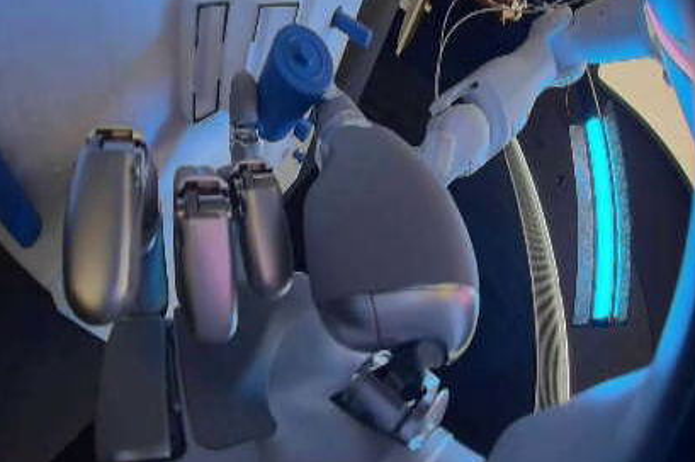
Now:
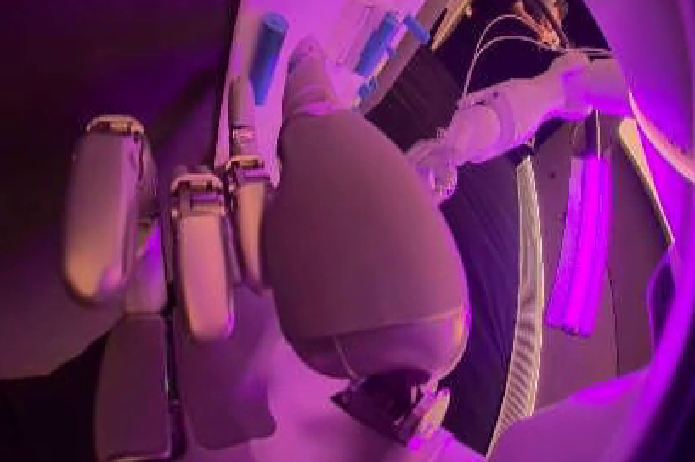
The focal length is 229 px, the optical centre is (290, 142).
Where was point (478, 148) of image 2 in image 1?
[466, 158]
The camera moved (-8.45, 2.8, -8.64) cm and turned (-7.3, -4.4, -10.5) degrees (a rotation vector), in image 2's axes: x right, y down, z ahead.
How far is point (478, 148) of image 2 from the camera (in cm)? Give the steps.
Same point in image 1: (466, 158)
Lens distortion: too large to triangulate
Depth by eye: about 34.0 cm
